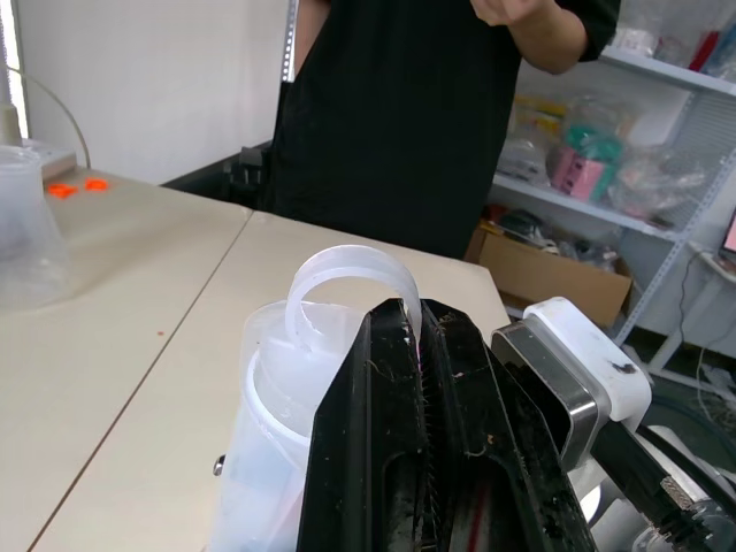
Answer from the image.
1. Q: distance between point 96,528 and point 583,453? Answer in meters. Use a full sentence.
distance from point 96,528 to point 583,453 is roughly 0.278 meters
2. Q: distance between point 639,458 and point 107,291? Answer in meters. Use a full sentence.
distance from point 639,458 to point 107,291 is roughly 0.470 meters
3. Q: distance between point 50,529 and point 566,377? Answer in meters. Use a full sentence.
distance from point 50,529 to point 566,377 is roughly 0.296 meters
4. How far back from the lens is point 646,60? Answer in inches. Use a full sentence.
Point 646,60 is at a depth of 51.9 inches.
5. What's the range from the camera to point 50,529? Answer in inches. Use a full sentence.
From where the picture was taken, point 50,529 is about 10.2 inches away.
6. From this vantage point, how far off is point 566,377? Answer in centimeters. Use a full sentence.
The range from the camera to point 566,377 is 12.7 centimeters.
